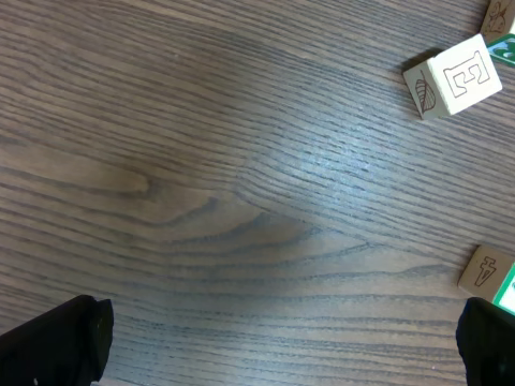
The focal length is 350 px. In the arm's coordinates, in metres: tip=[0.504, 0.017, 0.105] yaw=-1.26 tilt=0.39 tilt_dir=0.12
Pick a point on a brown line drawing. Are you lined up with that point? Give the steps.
Brown line drawing: at (488, 268)
Going straight down, the gripper lands at: (255, 238)
Gap right in the picture ~ 0.132 m
Gap up in the picture ~ -0.015 m
Picture right, in the arm's axes = (cos(yaw), sin(yaw)) = (cos(-1.26), sin(-1.26)) = (0.306, -0.952)
Picture up, in the arm's axes = (-sin(yaw), cos(yaw)) = (0.952, 0.306)
Move = gap right * picture right + gap up * picture up = 0.132 * (0.306, -0.952) + (-0.015) * (0.952, 0.306) = (0.026, -0.130) m
Goal = tip + move = (0.504, 0.017) + (0.026, -0.130) = (0.530, -0.113) m
Length of the move = sqrt(0.026**2 + (-0.130)**2) = 0.133 m
Lined up (within 0.02 m)? 0.133 >= 0.02, so no
